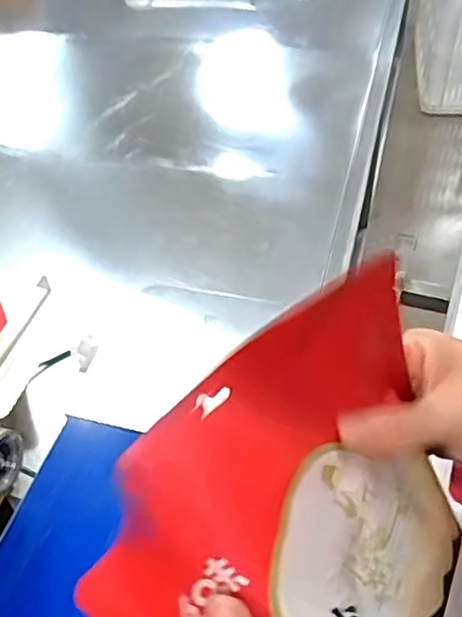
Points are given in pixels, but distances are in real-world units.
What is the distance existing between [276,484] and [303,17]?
1.67 metres

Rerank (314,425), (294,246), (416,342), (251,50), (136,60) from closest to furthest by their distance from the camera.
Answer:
(314,425) → (416,342) → (294,246) → (136,60) → (251,50)

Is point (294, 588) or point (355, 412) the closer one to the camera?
point (294, 588)

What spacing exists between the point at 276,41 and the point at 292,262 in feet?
3.80

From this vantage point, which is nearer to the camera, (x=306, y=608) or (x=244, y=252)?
(x=306, y=608)

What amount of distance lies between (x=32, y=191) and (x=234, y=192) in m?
0.30

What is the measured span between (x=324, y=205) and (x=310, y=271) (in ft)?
0.33

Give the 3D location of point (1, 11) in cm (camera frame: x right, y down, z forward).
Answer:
(-53.2, -68.2, 150.1)

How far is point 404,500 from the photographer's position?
1.006ft

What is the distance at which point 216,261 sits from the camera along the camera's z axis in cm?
83.8

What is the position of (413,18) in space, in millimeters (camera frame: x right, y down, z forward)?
(610, -969, 2266)

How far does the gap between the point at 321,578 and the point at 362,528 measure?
1.28 inches

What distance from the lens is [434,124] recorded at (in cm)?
204.0

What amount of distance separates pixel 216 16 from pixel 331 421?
1667mm

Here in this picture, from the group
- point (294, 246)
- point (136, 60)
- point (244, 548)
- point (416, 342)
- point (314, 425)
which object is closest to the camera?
point (244, 548)

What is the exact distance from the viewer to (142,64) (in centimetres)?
123.1

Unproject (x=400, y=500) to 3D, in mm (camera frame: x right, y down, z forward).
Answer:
(81, 92, 305)

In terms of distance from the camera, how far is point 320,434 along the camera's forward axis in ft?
0.92

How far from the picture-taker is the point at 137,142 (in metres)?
1.02

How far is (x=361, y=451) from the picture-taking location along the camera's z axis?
298mm

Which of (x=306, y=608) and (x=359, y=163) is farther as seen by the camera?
(x=359, y=163)

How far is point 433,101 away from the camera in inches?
88.66

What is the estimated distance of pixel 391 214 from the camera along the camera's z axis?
1.81m
